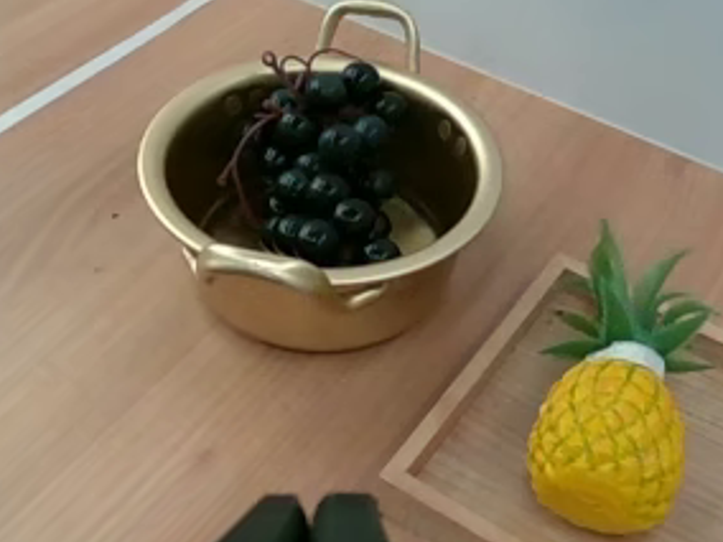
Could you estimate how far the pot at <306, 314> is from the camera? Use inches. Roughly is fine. About 17 inches.
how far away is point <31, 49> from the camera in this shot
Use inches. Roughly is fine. That's 25 inches.
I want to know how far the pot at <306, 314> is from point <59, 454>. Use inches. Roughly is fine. My estimate is 5 inches.
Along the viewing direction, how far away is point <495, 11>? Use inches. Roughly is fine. Roughly 24 inches from the viewpoint.
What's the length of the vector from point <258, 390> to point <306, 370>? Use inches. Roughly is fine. Around 1 inch.
